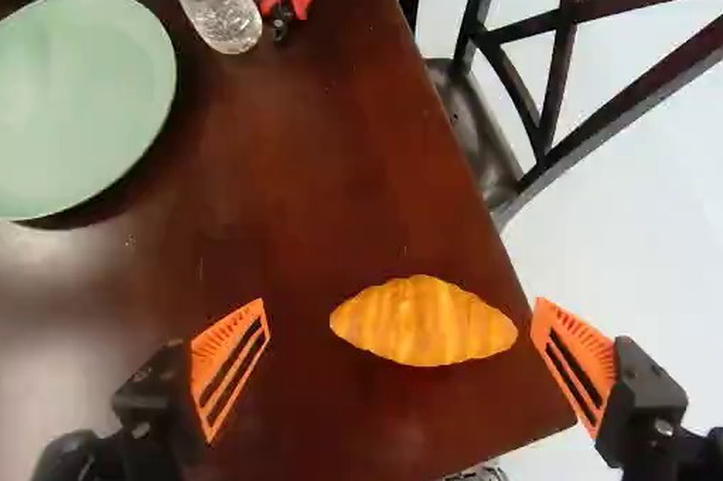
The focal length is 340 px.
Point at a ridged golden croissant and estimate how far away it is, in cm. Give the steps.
Pixel: (422, 321)
Opposite edges: (352, 297), (501, 350)
Size in the image = √((501 - 352)² + (350 - 297)²) = 158 px
True size ≈ 12.0 cm
Distance from the camera = focal length × true size / size in the image = 340 × 12.0 / 158 = 25.8 cm
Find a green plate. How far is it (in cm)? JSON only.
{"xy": [57, 102], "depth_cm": 33.0}
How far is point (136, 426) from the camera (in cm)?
10.2
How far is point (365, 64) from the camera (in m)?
0.345
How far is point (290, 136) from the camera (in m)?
0.326
